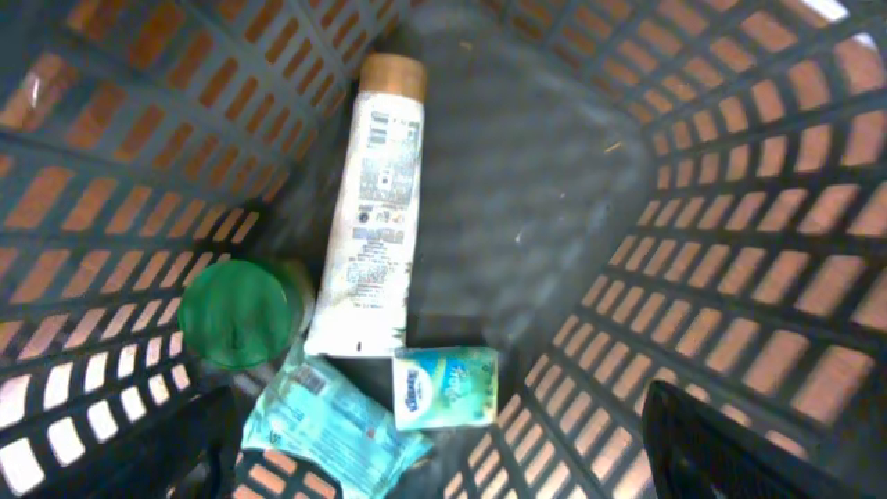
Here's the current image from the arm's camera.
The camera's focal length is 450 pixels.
**Question:** The grey basket near (721, 180) would vanish from the frame earliest under a pan in which direction, left or right?
**Answer:** left

**Question:** Suppose a sheet of paper hides the photo's left half. Would most of the grey basket near (721, 180) be hidden?
**Answer:** no

